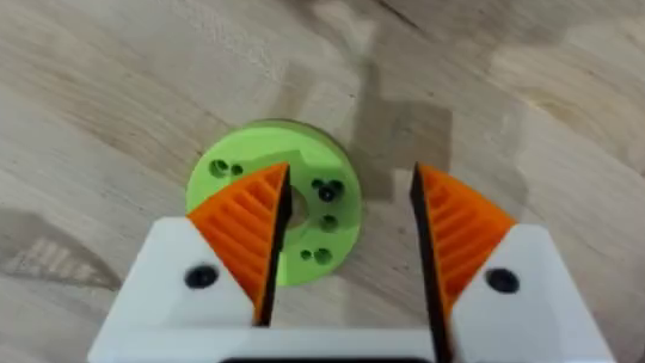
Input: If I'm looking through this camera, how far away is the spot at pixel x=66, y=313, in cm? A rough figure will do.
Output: 28 cm
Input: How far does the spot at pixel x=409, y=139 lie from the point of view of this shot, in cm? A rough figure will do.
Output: 22 cm
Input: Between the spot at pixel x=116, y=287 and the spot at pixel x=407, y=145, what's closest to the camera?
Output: the spot at pixel x=407, y=145
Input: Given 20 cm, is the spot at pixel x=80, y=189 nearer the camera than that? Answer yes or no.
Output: no
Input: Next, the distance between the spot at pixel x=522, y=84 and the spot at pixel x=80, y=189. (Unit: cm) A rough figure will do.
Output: 24 cm
